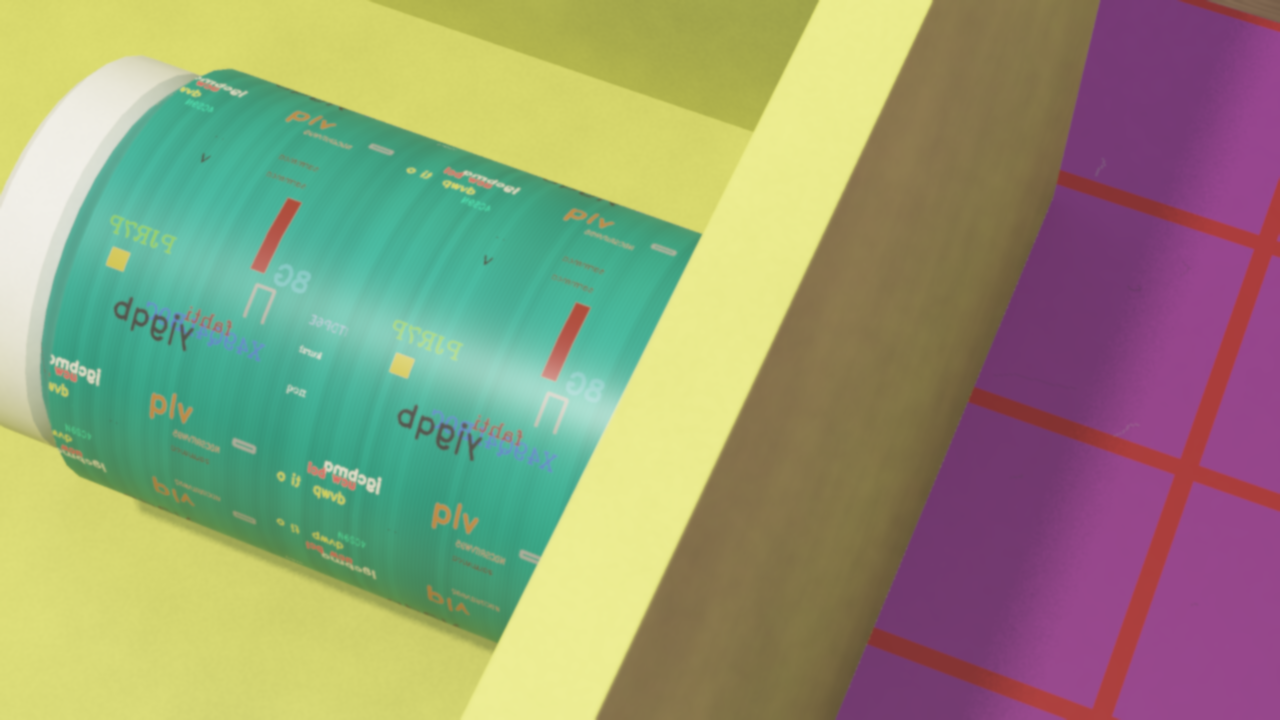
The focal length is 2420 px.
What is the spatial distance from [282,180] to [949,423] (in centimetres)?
13.9

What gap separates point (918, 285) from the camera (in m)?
0.345

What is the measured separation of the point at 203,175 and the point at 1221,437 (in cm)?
21.0

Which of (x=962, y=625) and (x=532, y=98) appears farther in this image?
(x=532, y=98)

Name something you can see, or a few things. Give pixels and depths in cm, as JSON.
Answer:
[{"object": "jar", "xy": [320, 329], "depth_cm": 40.8}]

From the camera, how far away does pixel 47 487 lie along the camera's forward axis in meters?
0.482

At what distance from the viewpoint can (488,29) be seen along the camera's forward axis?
53.3cm

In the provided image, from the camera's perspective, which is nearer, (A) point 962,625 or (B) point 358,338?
(B) point 358,338

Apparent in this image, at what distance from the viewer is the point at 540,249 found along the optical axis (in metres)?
0.412

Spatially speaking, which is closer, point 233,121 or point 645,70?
point 233,121

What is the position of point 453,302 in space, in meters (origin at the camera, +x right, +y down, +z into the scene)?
(-0.031, -0.010, 0.406)

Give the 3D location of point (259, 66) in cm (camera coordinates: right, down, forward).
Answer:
(-8.4, -6.5, 53.4)

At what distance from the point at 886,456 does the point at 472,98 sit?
180mm

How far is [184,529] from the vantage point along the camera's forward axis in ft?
1.565

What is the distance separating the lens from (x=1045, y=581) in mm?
472

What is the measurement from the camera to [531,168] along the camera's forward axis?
20.46 inches

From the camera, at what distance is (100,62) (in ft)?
1.757

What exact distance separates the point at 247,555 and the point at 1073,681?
0.162m
